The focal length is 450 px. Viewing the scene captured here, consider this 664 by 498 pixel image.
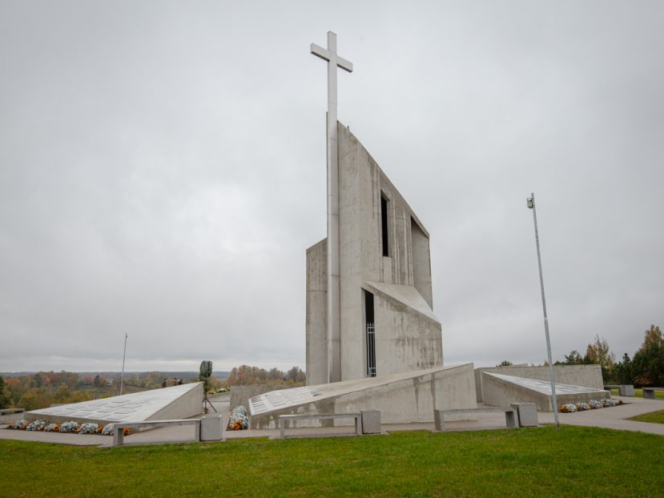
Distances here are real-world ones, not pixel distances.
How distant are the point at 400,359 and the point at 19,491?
14.9 meters

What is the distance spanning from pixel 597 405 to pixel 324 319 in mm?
13244

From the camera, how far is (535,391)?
17817 millimetres

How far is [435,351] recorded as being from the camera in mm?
19225

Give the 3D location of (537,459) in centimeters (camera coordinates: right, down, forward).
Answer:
(367, 377, 814)

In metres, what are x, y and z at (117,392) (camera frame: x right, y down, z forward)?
(-27.89, 18.68, 57.81)

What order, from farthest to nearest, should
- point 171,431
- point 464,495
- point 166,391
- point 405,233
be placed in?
point 405,233 > point 166,391 > point 171,431 > point 464,495

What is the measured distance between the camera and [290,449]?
31.5 feet

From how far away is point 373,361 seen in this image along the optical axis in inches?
883

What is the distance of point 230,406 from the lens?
2245 centimetres

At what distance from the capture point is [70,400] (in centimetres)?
6137

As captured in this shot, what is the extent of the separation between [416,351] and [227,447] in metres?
11.1

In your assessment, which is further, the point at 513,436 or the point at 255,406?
the point at 255,406

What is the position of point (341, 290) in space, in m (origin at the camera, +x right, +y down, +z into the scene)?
(0.50, 2.16, 23.60)

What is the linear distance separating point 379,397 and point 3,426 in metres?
13.4

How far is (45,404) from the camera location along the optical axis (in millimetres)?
55934

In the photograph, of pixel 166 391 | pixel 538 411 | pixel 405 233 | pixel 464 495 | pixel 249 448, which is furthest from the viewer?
pixel 405 233

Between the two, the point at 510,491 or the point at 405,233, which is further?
the point at 405,233

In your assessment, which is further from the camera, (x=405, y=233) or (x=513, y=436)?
(x=405, y=233)

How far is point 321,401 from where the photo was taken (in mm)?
12774

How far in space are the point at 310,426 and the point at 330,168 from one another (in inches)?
587

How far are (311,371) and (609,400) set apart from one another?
13893mm

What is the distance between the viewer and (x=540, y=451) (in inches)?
342
